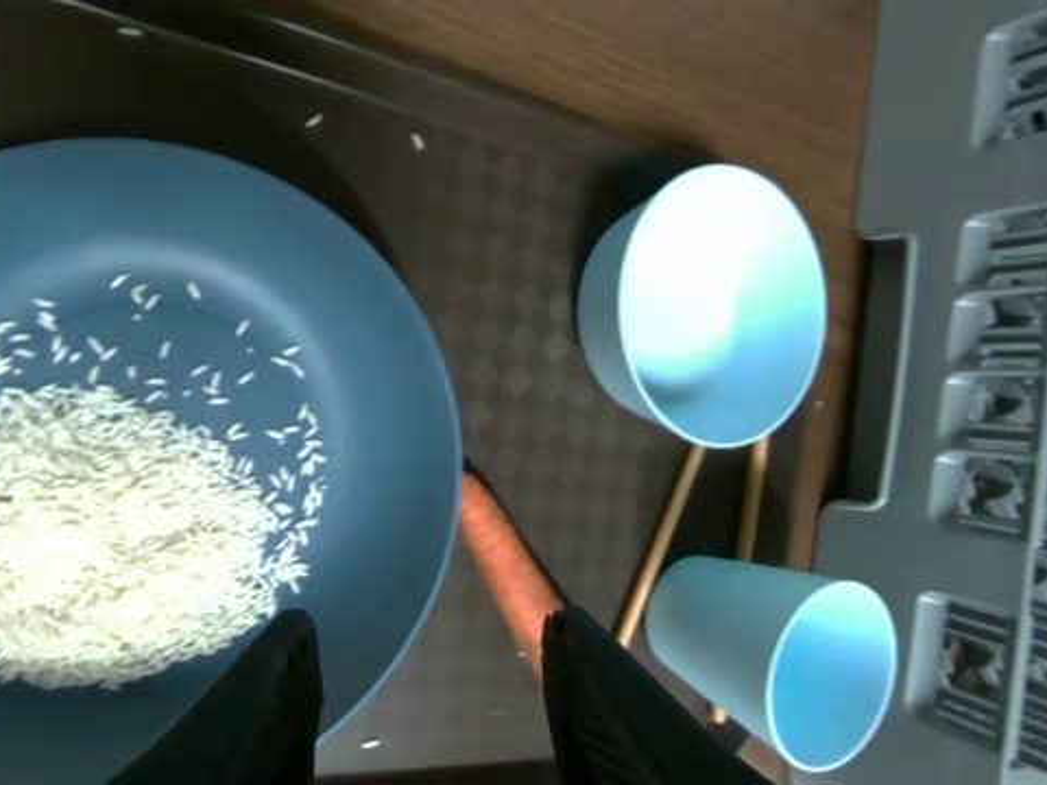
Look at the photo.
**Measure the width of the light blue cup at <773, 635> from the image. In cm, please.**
Just about 6.6 cm.

